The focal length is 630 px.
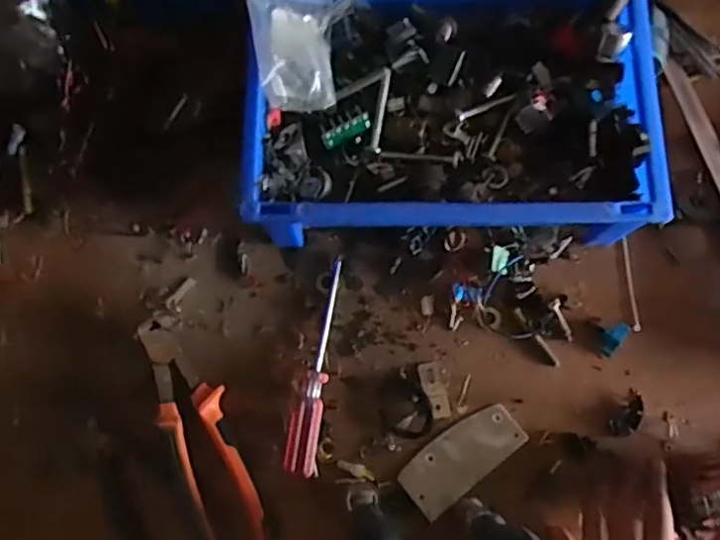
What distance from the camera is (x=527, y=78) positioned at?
0.50 metres

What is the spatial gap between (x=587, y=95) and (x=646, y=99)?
0.139 feet

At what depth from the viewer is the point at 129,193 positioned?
0.52 meters

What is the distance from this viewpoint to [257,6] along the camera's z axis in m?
0.48

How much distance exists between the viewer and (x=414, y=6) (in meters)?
0.52

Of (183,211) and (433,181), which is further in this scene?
(183,211)

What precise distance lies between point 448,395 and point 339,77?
273 mm

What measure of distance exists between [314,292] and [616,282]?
0.25 meters

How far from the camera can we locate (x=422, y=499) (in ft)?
1.59

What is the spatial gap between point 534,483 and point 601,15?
36.6 cm

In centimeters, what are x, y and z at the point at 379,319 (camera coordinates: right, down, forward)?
(1.6, 4.1, 52.1)

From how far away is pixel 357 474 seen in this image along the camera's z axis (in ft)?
1.60

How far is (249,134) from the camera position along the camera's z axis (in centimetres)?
47.1

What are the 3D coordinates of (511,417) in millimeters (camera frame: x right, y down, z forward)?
(120, 117, 499)

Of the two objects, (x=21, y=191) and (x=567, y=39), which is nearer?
(x=567, y=39)

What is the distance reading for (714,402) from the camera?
0.50 meters

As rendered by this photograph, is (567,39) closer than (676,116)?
Yes

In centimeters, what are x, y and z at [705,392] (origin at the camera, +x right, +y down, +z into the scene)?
(27.7, 9.8, 50.3)

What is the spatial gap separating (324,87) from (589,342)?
0.968 ft

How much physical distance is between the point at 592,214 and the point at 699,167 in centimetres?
15.4

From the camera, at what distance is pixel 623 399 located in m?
0.50
